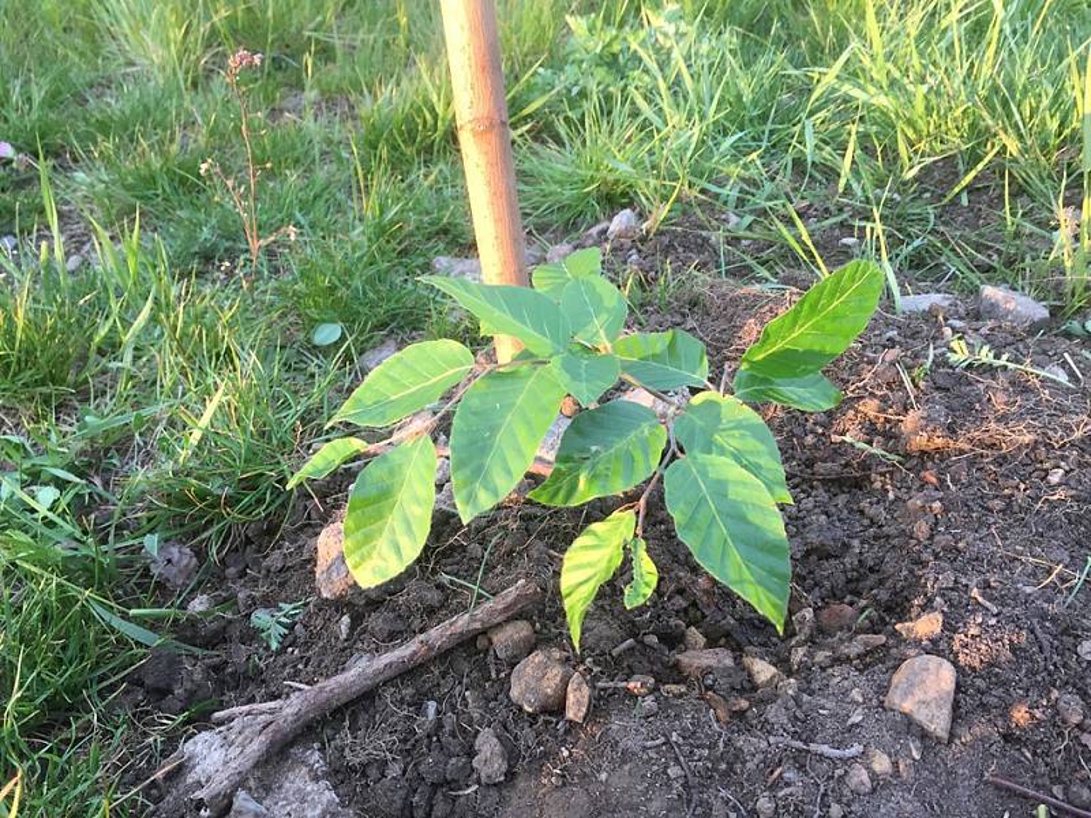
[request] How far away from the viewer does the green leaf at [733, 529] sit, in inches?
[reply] 22.3
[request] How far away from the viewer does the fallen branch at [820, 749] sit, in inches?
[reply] 24.8
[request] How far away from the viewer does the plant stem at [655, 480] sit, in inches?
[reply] 25.2
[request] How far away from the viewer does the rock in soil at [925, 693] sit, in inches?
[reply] 25.0
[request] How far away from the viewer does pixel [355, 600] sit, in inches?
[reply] 29.1
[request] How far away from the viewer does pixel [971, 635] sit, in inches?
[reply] 26.0
